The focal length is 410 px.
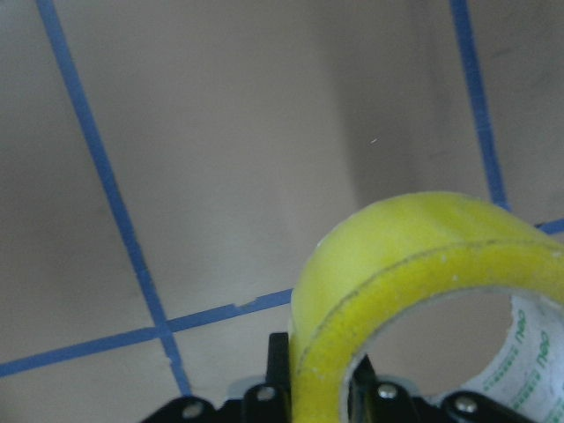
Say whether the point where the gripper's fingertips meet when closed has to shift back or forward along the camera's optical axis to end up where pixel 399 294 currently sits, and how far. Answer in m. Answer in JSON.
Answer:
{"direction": "back", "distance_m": 0.048}

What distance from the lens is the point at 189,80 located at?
257mm

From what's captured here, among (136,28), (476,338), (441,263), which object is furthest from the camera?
(476,338)

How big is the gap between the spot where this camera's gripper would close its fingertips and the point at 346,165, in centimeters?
14.0

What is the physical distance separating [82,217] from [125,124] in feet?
0.229

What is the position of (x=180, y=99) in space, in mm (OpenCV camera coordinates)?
(-66, -71, 259)

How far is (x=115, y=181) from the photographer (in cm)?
27.1

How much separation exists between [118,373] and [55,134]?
0.174 m

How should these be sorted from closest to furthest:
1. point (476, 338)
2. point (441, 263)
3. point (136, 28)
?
point (441, 263) → point (136, 28) → point (476, 338)

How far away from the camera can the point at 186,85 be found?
25.7 cm

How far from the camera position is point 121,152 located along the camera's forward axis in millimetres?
267

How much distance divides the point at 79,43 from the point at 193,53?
7.1cm

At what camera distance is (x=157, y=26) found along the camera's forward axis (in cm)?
25.1

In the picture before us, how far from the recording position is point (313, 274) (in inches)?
5.67

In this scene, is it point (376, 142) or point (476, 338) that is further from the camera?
point (476, 338)

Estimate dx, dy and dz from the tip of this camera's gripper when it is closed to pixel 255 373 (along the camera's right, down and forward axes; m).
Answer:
(-0.033, 0.060, 0.137)

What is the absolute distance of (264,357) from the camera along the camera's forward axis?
295 mm

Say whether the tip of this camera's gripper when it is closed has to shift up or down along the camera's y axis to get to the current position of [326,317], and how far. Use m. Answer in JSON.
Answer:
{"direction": "up", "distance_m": 0.027}

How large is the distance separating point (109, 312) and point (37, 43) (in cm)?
18.2

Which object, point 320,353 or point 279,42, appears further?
point 279,42

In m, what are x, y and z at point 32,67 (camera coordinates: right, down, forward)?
(-0.159, -0.091, 0.257)

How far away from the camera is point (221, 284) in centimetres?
28.4

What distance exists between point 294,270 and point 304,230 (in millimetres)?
29

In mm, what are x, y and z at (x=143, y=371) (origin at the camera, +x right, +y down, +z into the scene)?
(-103, 117, 299)

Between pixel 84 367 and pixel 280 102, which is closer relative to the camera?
pixel 280 102

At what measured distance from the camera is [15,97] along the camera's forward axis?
0.857 ft

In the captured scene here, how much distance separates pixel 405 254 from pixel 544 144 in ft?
0.671
